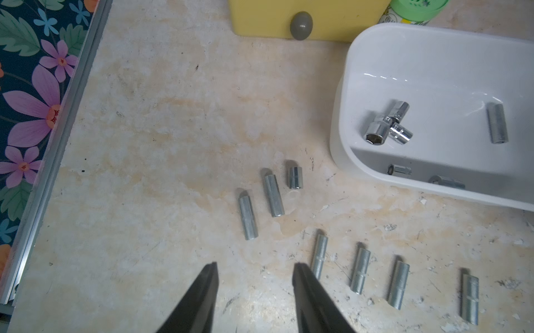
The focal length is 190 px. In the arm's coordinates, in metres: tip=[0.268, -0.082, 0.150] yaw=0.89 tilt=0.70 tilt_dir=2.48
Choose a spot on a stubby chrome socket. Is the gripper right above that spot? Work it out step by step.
Stubby chrome socket: at (377, 133)
Going straight down, the gripper lands at: (263, 237)
Gap right in the image ~ 0.139 m
Gap up in the image ~ 0.114 m
Image right, in the arm's axes = (cos(yaw), sin(yaw)) = (cos(0.89), sin(0.89)) = (0.629, 0.777)
Image up, in the arm's axes = (-sin(yaw), cos(yaw)) = (-0.777, 0.629)
Move = gap right * image right + gap up * image up = 0.139 * (0.629, 0.777) + 0.114 * (-0.777, 0.629) = (-0.001, 0.180) m
Goal = tip + move = (0.268, -0.082) + (-0.001, 0.180) = (0.267, 0.098) m
Distance to move = sqrt((-0.001)**2 + 0.180**2) = 0.180 m
Lined up (within 0.02 m)? 0.180 >= 0.02, so no
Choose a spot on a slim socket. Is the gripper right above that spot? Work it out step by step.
Slim socket: at (362, 258)
Going straight down, the gripper lands at: (263, 237)
Gap right in the image ~ 0.115 m
Gap up in the image ~ -0.021 m
Image right, in the arm's axes = (cos(yaw), sin(yaw)) = (cos(0.89), sin(0.89)) = (0.629, 0.777)
Image up, in the arm's axes = (-sin(yaw), cos(yaw)) = (-0.777, 0.629)
Move = gap right * image right + gap up * image up = 0.115 * (0.629, 0.777) + (-0.021) * (-0.777, 0.629) = (0.089, 0.076) m
Goal = tip + move = (0.268, -0.082) + (0.089, 0.076) = (0.357, -0.006) m
Distance to move = sqrt(0.089**2 + 0.076**2) = 0.117 m
Lined up (within 0.02 m)? 0.117 >= 0.02, so no
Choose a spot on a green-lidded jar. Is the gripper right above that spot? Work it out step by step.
Green-lidded jar: at (410, 12)
Going straight down, the gripper lands at: (263, 237)
Gap right in the image ~ 0.178 m
Gap up in the image ~ 0.244 m
Image right, in the arm's axes = (cos(yaw), sin(yaw)) = (cos(0.89), sin(0.89)) = (0.629, 0.777)
Image up, in the arm's axes = (-sin(yaw), cos(yaw)) = (-0.777, 0.629)
Move = gap right * image right + gap up * image up = 0.178 * (0.629, 0.777) + 0.244 * (-0.777, 0.629) = (-0.078, 0.292) m
Goal = tip + move = (0.268, -0.082) + (-0.078, 0.292) = (0.190, 0.210) m
Distance to move = sqrt((-0.078)**2 + 0.292**2) = 0.302 m
Lined up (within 0.02 m)? 0.302 >= 0.02, so no
